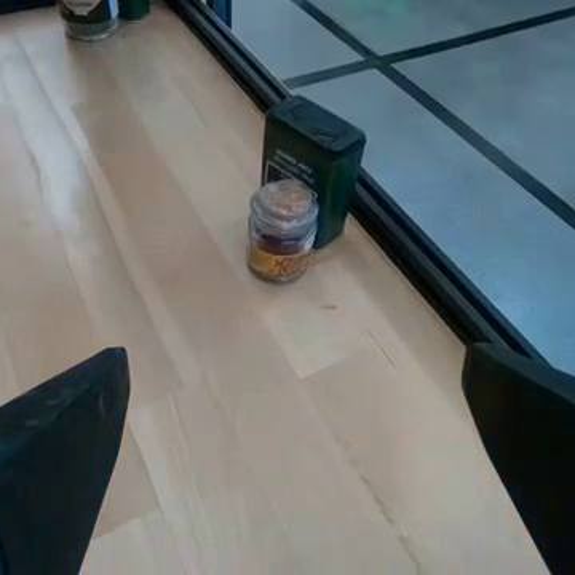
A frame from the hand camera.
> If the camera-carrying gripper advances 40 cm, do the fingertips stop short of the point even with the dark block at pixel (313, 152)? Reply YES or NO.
NO.
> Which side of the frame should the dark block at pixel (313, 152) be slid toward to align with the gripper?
left
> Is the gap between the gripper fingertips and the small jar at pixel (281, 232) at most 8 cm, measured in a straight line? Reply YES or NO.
NO.
